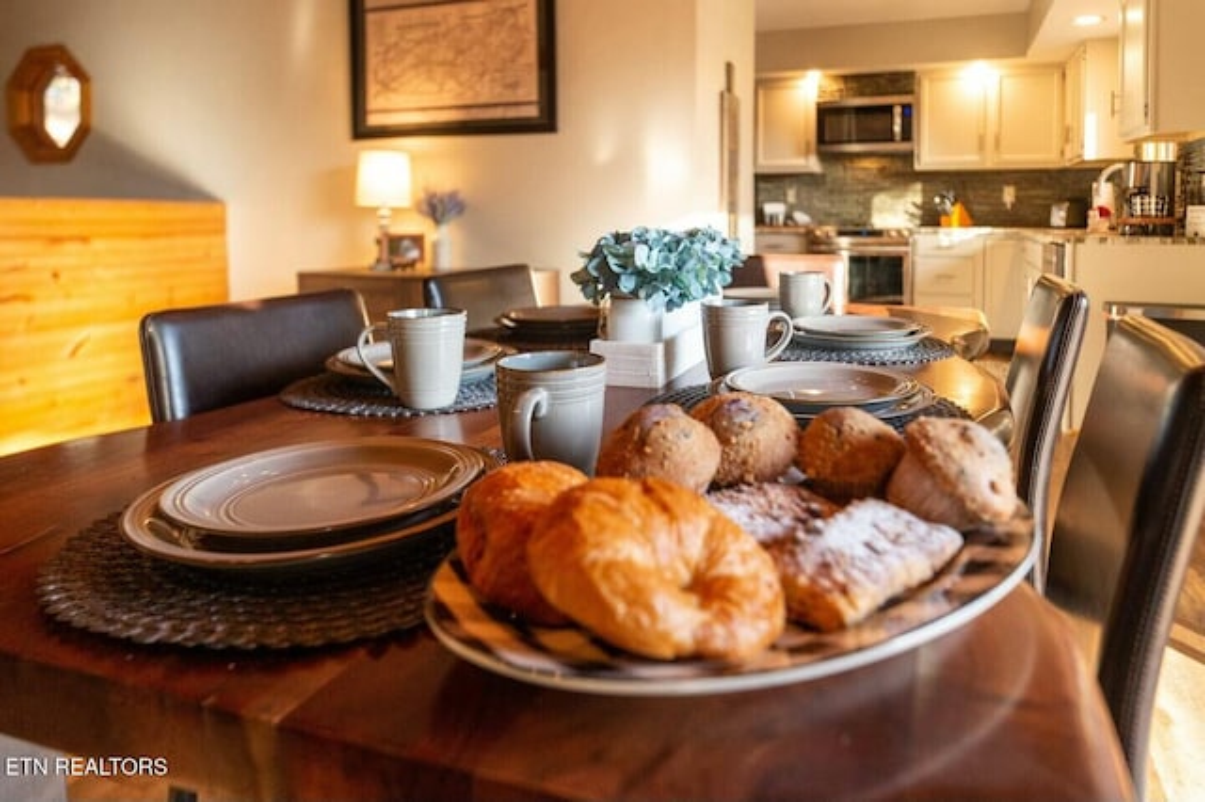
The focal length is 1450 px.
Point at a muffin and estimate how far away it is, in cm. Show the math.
Location: (953, 473)
Opposite edges: (904, 454), (1017, 501)
Size in pixels = sqrt((1017 - 904)^2 + (501 - 454)^2) = 122 px
Real size ≈ 8.3 cm
Depth = focal length * real size / size in pixels = 1450 * 8.3 / 122 = 98.6 cm
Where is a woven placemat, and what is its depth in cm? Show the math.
Location: (234, 597)
Opposite edges: (38, 593), (426, 593)
Size in pixels = 426 - 38 = 388 px
Real size ≈ 27.7 cm
Depth = focal length * real size / size in pixels = 1450 * 27.7 / 388 = 103.5 cm
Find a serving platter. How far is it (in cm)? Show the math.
Location: (697, 676)
Opposite edges: (449, 648), (1025, 575)
Size in pixels = sqrt((1025 - 449)^2 + (648 - 575)^2) = 581 px
Real size ≈ 34.2 cm
Depth = focal length * real size / size in pixels = 1450 * 34.2 / 581 = 85.4 cm
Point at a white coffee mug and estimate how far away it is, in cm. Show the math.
Location: (552, 405)
Opposite edges: (533, 351), (588, 473)
Size in pixels = sqrt((588 - 533)^2 + (473 - 351)^2) = 134 px
Real size ≈ 11.5 cm
Depth = focal length * real size / size in pixels = 1450 * 11.5 / 134 = 124.4 cm
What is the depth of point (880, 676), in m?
0.907
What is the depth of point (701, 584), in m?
0.858
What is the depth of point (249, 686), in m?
0.921
